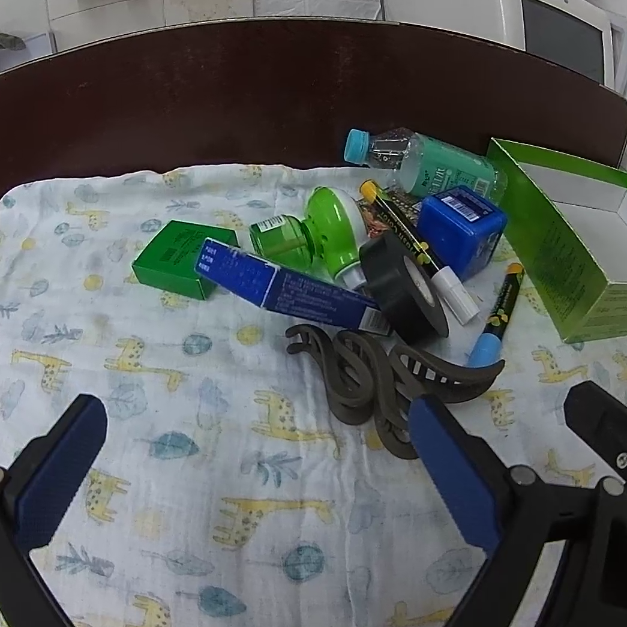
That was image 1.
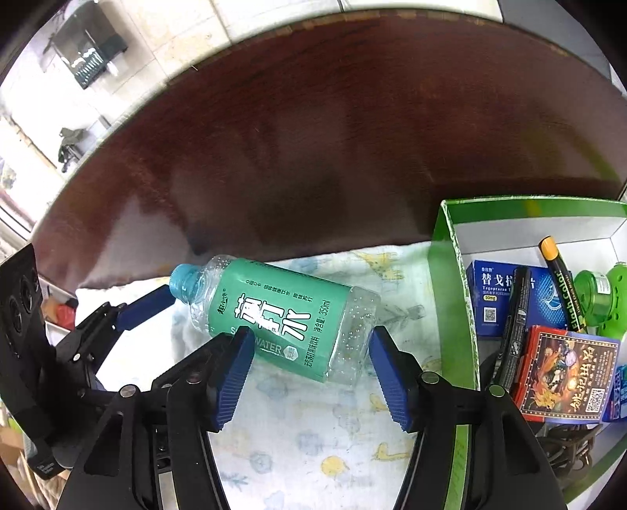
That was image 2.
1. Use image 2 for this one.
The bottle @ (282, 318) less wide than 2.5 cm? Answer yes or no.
no
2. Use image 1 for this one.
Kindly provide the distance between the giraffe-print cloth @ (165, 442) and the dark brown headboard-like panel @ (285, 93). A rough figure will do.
28 cm
